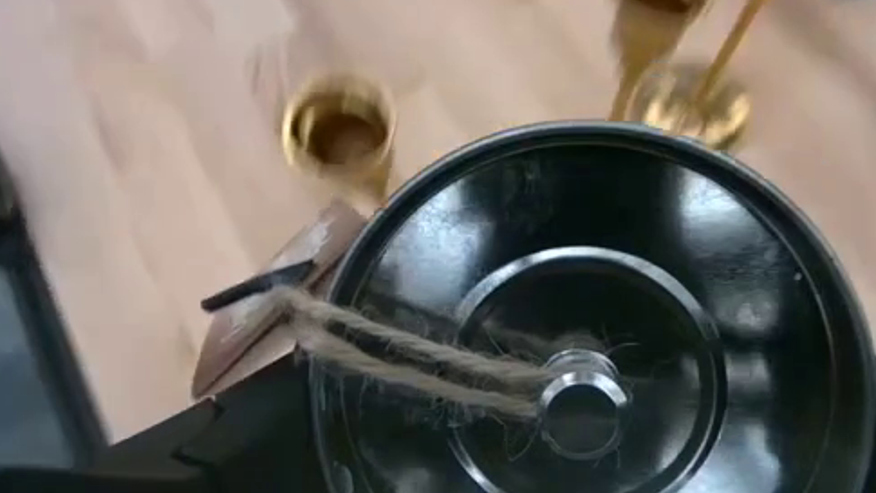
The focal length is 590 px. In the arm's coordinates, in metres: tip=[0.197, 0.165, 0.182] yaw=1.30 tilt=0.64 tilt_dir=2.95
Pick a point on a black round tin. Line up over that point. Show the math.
Black round tin: pixel (595, 362)
Spot straight below the gripper: (556, 350)
Error right in the picture ≈ 0.005 m
Error up in the picture ≈ -0.005 m
Picture right, in the arm's axes = (cos(yaw), sin(yaw)) = (cos(1.30), sin(1.30)) = (0.267, 0.964)
Picture up, in the arm's axes = (-sin(yaw), cos(yaw)) = (-0.964, 0.267)
Move = error right · picture right + error up · picture up = 0.005 · (0.267, 0.964) + (-0.005) · (-0.964, 0.267) = (0.006, 0.003) m
New position = tip + move = (0.197, 0.165) + (0.006, 0.003) = (0.203, 0.168) m
Distance to move = √(0.006² + 0.003²) = 0.007 m
Lined up already (within 0.02 m)? 0.007 < 0.02, so yes
